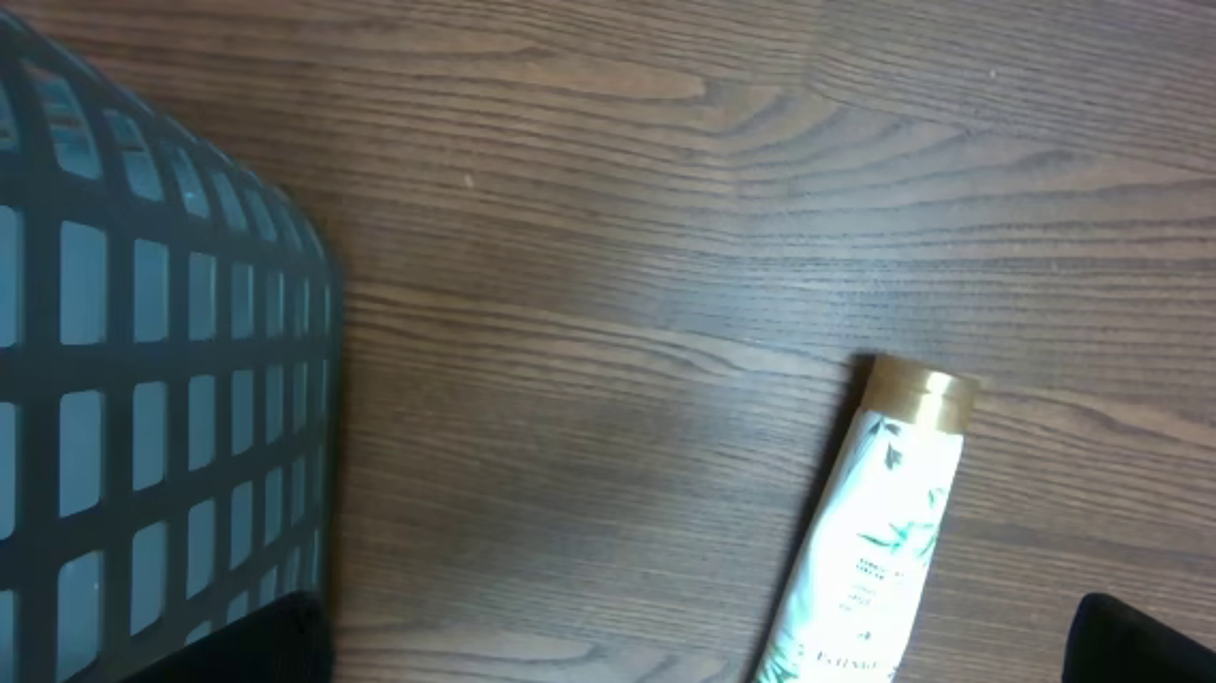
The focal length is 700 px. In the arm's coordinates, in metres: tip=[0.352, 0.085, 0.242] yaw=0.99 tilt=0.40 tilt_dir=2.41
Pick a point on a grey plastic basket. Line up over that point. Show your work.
Grey plastic basket: at (174, 300)
Where the gripper would land: (653, 427)
Offset right in the picture ≈ -0.126 m
Offset up in the picture ≈ 0.050 m
Picture right, in the arm's axes = (cos(yaw), sin(yaw)) = (cos(0.99), sin(0.99)) = (0.549, 0.836)
Picture up, in the arm's axes = (-sin(yaw), cos(yaw)) = (-0.836, 0.549)
Move = offset right × picture right + offset up × picture up = -0.126 × (0.549, 0.836) + 0.050 × (-0.836, 0.549) = (-0.111, -0.078) m
Target = tip + move = (0.352, 0.085) + (-0.111, -0.078) = (0.241, 0.007) m
Length of the move = √((-0.111)² + (-0.078)²) = 0.136 m
Lined up before the move (within 0.02 m)? 0.136 ≥ 0.02, so no
